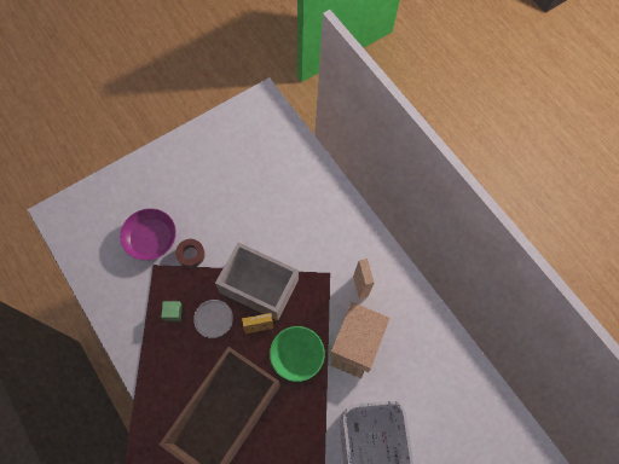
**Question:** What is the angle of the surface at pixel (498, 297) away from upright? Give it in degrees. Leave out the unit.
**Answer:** 0

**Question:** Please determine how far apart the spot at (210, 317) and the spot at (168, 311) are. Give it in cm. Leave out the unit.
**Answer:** 8.6

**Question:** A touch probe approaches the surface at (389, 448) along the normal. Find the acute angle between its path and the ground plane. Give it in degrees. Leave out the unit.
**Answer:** 90

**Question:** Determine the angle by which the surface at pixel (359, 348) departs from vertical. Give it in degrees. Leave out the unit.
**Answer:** 82

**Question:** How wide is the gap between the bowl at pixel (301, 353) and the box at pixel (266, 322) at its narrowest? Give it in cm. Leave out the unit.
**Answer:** 2.3

